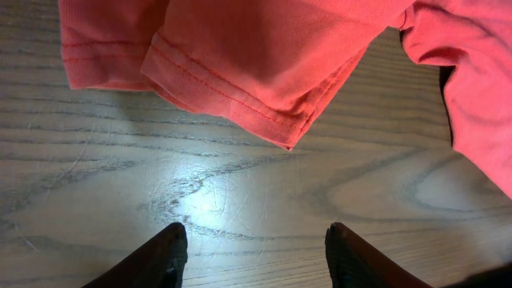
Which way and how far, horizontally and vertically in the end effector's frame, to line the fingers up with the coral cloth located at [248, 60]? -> Left 0.4 cm, up 5.4 cm.
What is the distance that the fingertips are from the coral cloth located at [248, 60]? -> ~7.8 cm.
